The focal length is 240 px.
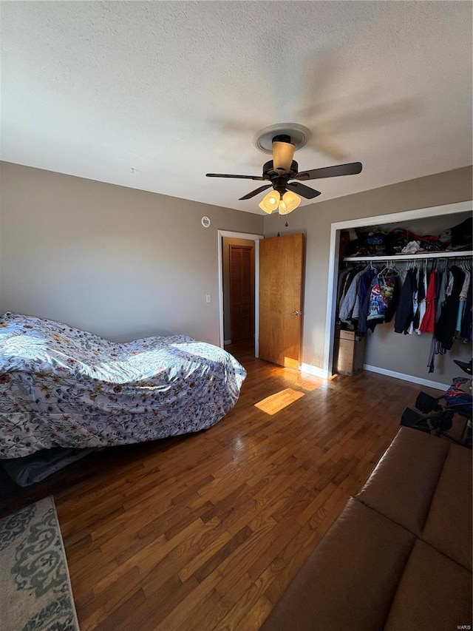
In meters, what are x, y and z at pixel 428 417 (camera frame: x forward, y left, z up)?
(0.78, -0.63, -0.33)

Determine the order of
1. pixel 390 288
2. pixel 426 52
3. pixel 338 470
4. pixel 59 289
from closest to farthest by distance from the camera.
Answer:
1. pixel 426 52
2. pixel 338 470
3. pixel 59 289
4. pixel 390 288

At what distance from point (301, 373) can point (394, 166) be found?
2477mm

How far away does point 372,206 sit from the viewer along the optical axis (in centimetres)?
257

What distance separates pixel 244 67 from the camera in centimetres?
103

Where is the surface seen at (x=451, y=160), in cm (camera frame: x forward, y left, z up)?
(189, -170, 123)

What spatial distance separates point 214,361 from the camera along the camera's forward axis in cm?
211

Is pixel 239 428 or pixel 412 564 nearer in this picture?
pixel 412 564

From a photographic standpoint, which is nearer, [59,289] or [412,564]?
[412,564]

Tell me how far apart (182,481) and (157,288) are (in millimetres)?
1884

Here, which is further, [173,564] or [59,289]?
[59,289]

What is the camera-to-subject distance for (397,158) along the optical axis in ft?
6.08

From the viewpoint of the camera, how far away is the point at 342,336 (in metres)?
3.19

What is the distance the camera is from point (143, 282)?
103 inches

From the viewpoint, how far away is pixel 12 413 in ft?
4.20

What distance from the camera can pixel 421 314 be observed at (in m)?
2.50

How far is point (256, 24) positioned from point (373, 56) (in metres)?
0.51

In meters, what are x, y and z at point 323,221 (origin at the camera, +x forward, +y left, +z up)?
(2.98, -1.08, 1.17)

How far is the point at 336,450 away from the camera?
73.8 inches

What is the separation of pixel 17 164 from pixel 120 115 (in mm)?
1225

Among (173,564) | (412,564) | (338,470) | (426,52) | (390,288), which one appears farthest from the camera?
(390,288)

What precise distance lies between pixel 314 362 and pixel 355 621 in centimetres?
282

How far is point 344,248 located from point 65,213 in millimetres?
3047
